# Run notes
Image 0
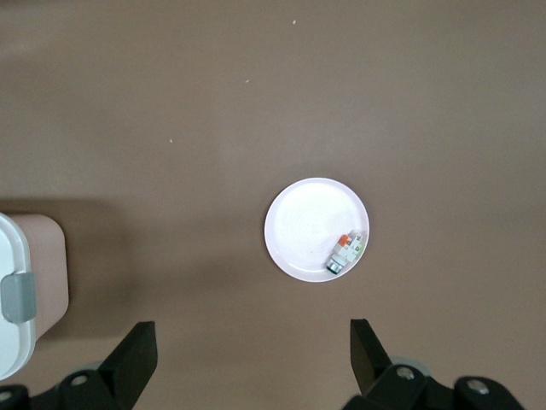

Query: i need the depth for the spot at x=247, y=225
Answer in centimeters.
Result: Approximately 59.2 cm.
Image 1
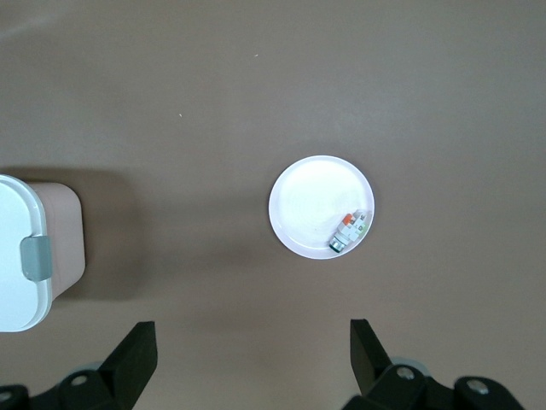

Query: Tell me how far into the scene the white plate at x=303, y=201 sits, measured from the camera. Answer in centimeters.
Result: Approximately 59.5 cm.
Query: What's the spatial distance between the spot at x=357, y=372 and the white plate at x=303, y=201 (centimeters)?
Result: Approximately 46.8 cm.
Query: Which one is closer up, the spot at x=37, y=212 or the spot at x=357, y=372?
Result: The spot at x=357, y=372.
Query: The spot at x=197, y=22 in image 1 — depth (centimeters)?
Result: Approximately 55.9 cm.
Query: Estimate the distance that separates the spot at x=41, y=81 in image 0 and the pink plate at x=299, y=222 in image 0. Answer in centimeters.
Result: Approximately 50.4 cm.
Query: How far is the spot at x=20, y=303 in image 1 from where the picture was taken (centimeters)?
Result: Approximately 48.3 cm.
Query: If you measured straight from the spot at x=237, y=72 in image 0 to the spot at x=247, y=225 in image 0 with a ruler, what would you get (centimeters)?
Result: Approximately 26.8 cm.
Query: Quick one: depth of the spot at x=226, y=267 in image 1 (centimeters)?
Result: Approximately 62.3 cm.
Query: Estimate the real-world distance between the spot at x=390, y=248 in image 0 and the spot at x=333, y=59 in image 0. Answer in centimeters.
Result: Approximately 35.3 cm.
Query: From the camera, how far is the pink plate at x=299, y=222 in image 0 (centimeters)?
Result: Approximately 59.2 cm.
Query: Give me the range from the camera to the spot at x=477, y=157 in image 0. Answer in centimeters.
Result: Approximately 59.5 cm.
